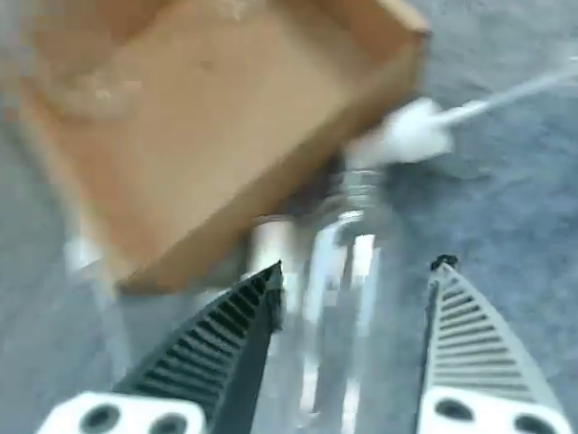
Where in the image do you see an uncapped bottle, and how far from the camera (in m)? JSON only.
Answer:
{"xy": [337, 291], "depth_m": 0.189}

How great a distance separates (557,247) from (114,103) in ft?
0.76

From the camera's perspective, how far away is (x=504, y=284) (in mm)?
174

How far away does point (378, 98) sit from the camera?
184 millimetres

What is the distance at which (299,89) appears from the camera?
219mm

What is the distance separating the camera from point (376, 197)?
0.638ft

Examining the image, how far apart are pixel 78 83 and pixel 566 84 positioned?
0.25m

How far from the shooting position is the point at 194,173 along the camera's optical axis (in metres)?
0.22

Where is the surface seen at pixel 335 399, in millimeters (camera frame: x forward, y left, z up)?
(178, -19, -75)

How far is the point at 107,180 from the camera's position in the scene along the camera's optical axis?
8.84 inches

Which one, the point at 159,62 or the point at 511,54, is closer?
the point at 511,54

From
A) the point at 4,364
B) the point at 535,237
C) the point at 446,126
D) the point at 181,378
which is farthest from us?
the point at 4,364

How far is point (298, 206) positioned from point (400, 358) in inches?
3.14

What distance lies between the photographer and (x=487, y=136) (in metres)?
0.19

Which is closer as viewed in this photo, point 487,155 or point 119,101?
point 487,155

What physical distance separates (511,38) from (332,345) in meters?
0.16

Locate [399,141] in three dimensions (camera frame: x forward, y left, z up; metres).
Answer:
(0.183, -0.047, 0.032)

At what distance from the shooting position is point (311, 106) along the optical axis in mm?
215
